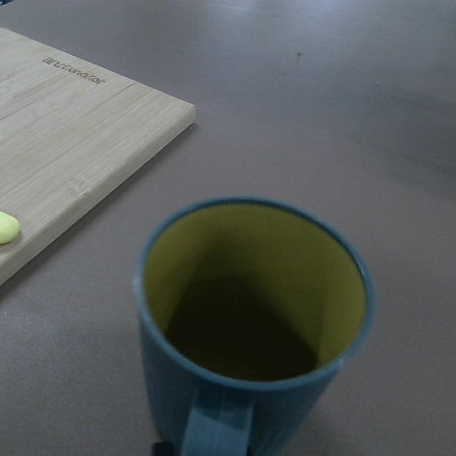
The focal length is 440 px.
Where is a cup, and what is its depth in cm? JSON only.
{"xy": [255, 294], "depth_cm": 19.6}
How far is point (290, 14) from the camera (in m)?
0.588
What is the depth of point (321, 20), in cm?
58.2
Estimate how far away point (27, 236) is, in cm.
26.4
